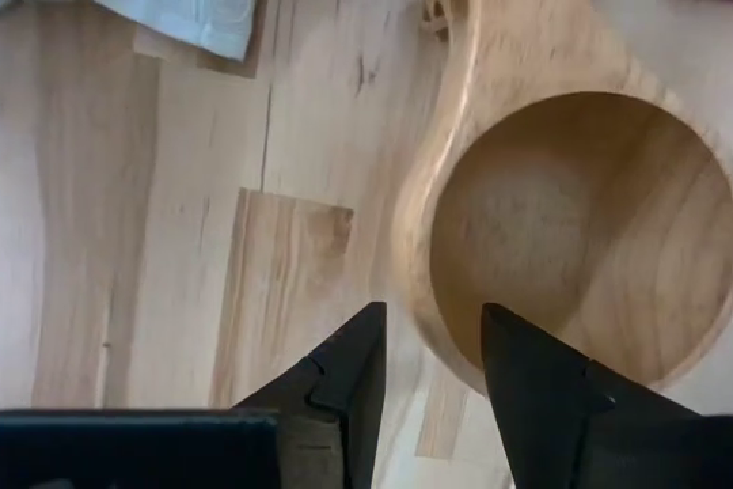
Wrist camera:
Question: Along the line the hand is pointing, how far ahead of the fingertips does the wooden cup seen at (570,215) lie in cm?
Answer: 4.8 cm.

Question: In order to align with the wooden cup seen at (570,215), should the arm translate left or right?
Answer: Right.

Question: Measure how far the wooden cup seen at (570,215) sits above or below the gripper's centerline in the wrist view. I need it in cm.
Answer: Up 1.5 cm.

